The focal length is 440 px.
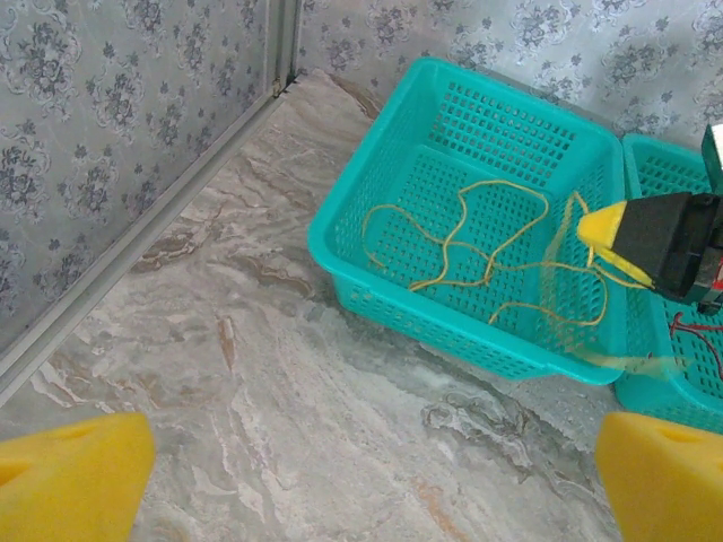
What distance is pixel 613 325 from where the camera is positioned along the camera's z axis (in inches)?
13.84

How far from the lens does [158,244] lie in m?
0.43

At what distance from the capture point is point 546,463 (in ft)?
1.26

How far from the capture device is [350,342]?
0.41 meters

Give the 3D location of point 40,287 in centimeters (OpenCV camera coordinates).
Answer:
(-29.4, 1.4, 39.4)

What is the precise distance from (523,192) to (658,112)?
182mm

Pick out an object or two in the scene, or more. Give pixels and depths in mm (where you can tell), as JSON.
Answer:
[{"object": "marbled table", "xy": [282, 395], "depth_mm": 371}, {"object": "thin red cable", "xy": [695, 328]}, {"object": "thin yellow cable", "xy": [452, 237]}]

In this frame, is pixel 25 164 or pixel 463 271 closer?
pixel 25 164

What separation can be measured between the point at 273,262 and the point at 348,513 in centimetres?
23.5

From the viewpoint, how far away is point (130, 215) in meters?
0.48

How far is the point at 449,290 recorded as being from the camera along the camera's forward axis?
0.47 metres

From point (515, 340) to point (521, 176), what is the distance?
32.7 cm

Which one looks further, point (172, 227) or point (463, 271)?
point (463, 271)

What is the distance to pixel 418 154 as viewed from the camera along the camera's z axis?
1.909 ft

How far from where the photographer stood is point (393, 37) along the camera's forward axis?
58.5 centimetres

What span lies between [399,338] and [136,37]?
355mm

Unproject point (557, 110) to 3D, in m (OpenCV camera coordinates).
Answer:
(0.227, -0.192, 0.523)

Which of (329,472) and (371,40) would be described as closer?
(329,472)
